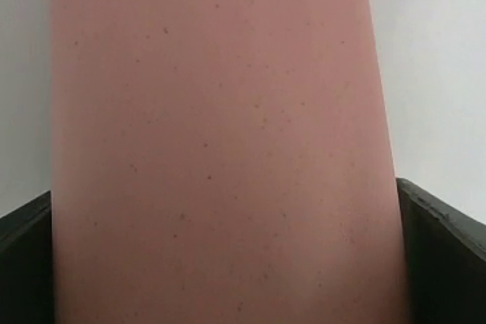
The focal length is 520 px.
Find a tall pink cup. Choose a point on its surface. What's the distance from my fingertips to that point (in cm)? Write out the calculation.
Where the fingertips would meet: at (237, 193), depth ~ 14.9 cm
Tall pink cup: at (214, 47), depth ~ 9.3 cm
Forward = object depth - fingertip depth = 9.3 - 14.9 = -5.6 cm
Right of the fingertips ~ -0.4 cm
Down from the fingertips ~ -3.3 cm
Distance = sqrt(forward**2 + right**2 + down**2) = sqrt((-5.6)**2 + (-0.4)**2 + (-3.3)**2) = 6.5 cm
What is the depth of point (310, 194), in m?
0.091
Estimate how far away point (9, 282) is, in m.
0.098
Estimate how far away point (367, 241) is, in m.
0.096
